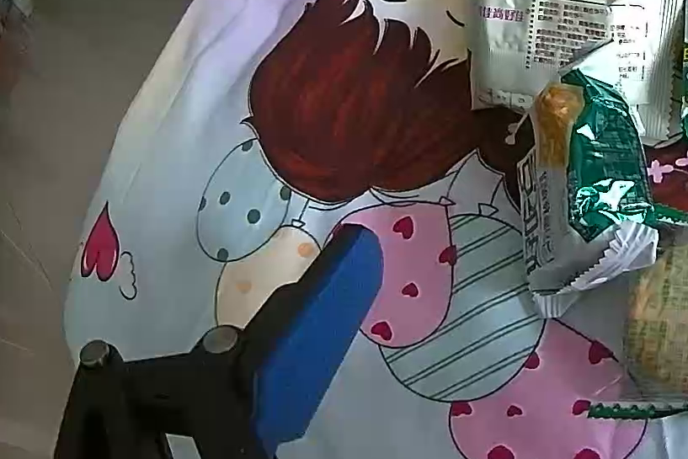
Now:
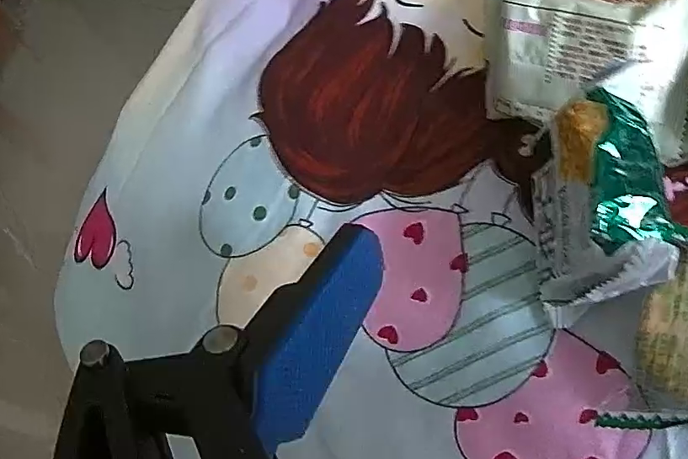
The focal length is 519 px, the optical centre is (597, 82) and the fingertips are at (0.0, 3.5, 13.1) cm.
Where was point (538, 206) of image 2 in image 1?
[523, 195]
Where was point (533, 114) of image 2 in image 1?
[515, 102]
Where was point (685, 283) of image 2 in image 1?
[672, 267]
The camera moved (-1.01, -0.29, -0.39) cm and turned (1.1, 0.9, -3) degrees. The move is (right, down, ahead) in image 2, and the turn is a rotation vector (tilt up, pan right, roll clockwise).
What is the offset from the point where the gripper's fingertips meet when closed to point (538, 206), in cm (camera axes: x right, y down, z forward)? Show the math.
In image 1: (523, 195)
Lens distortion: small
Without the rotation = (523, 195) rotated by (-1.1, -0.9, 3) degrees = (508, 201)
Parallax in x = 508 - 538 = -30 px
Pixels from centre = 508 - 597 = -89 px
Depth = (focal length · move right - pixels from centre · move ahead) / parallax = (519 · (-1.01) - (-89) · (-0.39)) / (-30) = (-524.19 - 34.71) / (-30) = -558.9 / (-30) = 18.6 cm
Right of the camera ≈ -2.2 cm
Down from the camera ≈ 4.6 cm
Offset = (right, down, depth) - fingertips = (-2.2, 4.6, 18.6) - (0.0, 3.5, 13.1) = (-2.2, 1.1, 5.5) cm
Is that point where the fingertips would close? no
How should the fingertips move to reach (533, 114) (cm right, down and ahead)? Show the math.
In image 1: (515, 102)
Lens distortion: small
Without the rotation = (515, 102) rotated by (-1.1, -0.9, 3) degrees = (505, 107)
Parallax in x = 505 - 533 = -28 px
Pixels from centre = 505 - 597 = -92 px
Depth = (focal length · move right - pixels from centre · move ahead) / parallax = (519 · (-1.01) - (-92) · (-0.39)) / (-28) = (-524.19 - 35.88) / (-28) = -560.07 / (-28) = 20.0 cm
Right of the camera = (x - centre x) · depth / focal length = (533 - 597) · 20.0 / 519 = -2.5 cm
Down from the camera = (y - centre y) · depth / focal length = (114 - 82) · 20.0 / 519 = 1.2 cm
Offset = (right, down, depth) - fingertips = (-2.5, 1.2, 20.0) - (0.0, 3.5, 13.1) = (-2.5, -2.3, 6.9) cm
Is that point where the fingertips would close? no
